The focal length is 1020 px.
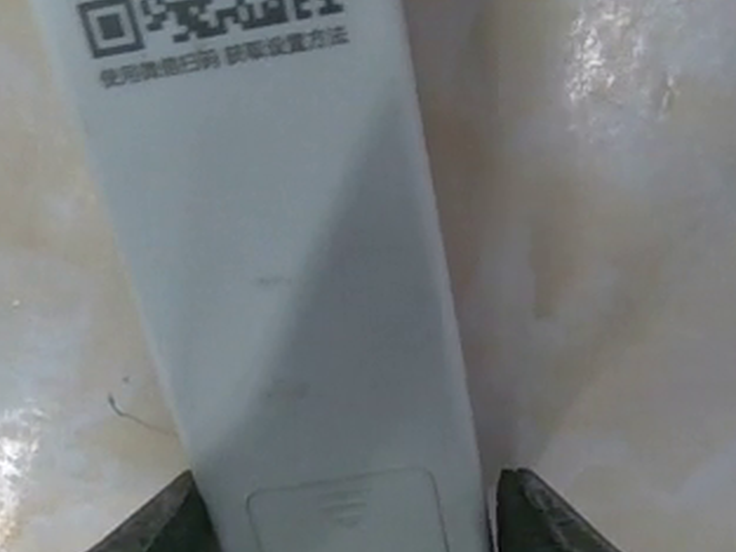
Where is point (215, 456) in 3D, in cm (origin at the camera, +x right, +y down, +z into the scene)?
(-1.9, 2.3, 12.6)

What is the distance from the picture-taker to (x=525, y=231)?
0.133 meters

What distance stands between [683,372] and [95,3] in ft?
0.302

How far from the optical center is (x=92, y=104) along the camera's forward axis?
10.5cm

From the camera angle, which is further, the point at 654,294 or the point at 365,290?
the point at 654,294

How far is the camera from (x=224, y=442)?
0.412 ft

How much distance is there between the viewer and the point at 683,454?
150 millimetres

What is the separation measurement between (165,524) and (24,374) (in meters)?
0.041

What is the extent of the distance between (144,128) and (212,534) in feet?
0.180

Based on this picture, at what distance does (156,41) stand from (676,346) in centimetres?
8.2

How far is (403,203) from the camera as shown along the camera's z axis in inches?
4.41

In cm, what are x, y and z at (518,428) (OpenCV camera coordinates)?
(2.2, 2.2, 14.7)

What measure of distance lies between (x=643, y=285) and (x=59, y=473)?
0.292 feet

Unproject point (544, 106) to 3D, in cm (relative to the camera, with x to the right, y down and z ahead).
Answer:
(2.2, -2.1, 12.6)

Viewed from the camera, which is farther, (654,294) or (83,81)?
(654,294)

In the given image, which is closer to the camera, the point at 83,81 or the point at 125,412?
the point at 83,81

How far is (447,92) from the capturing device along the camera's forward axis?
125mm

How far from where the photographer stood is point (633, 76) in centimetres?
12.4

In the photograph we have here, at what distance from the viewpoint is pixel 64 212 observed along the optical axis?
0.434ft

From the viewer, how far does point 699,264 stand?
5.33 inches
